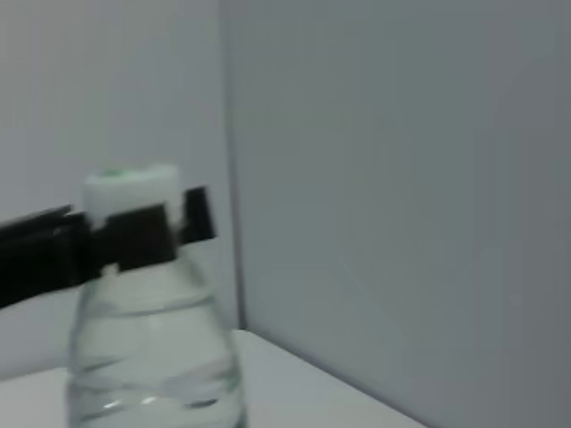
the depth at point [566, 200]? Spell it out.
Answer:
Five hundred fifty-three millimetres
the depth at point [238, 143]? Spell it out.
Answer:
Eight hundred sixty-eight millimetres
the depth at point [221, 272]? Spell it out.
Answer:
Nine hundred six millimetres
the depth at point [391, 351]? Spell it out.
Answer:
Seven hundred nineteen millimetres
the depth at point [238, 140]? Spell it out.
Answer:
Eight hundred sixty-seven millimetres
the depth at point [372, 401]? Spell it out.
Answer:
Seven hundred thirty-nine millimetres
